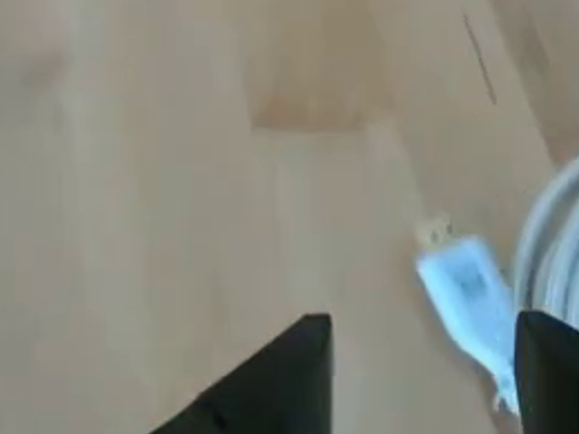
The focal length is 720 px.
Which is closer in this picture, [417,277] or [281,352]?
[281,352]

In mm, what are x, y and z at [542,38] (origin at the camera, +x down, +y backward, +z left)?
(-59, -231, -84)

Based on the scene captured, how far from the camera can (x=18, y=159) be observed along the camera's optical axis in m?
0.20

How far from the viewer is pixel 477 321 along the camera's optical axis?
17.7cm

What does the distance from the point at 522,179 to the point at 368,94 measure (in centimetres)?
5.3

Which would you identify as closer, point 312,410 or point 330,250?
point 312,410

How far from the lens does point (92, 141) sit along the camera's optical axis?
201mm

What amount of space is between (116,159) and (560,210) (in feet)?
0.42

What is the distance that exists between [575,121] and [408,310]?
86 millimetres

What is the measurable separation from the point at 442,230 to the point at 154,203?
0.08 meters

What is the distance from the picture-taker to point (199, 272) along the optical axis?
190mm

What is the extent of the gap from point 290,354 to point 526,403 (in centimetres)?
3.4

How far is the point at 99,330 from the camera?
18.2 cm

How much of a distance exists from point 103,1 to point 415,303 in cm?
12.7

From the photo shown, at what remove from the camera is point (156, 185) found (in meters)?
0.20

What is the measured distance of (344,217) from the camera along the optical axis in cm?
20.0

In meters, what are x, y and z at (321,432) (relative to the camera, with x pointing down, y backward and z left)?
(0.026, -0.088, -0.004)

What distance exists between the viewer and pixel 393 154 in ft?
0.69

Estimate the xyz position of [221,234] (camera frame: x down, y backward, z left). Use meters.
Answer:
(0.005, -0.195, 0.017)

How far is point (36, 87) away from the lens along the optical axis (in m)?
0.21
